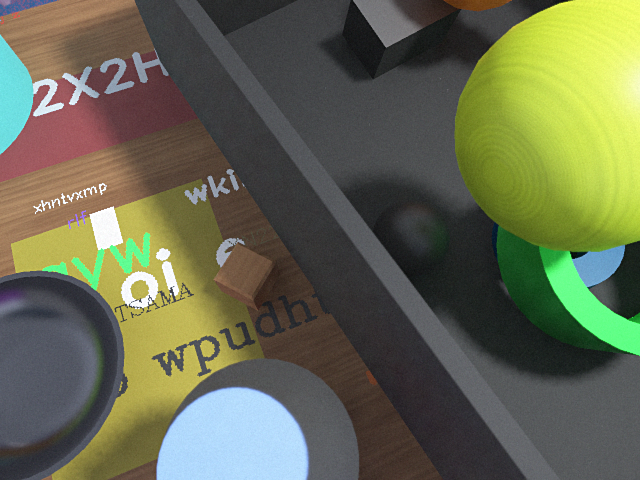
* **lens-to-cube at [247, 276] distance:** 0.253m
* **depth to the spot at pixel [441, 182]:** 0.296m
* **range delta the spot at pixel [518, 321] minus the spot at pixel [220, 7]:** -0.055m
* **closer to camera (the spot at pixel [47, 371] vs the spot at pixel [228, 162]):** The spot at pixel [47, 371]
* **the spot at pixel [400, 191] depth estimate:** 0.294m
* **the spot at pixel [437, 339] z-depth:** 0.144m
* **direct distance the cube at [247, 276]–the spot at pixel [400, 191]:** 0.104m
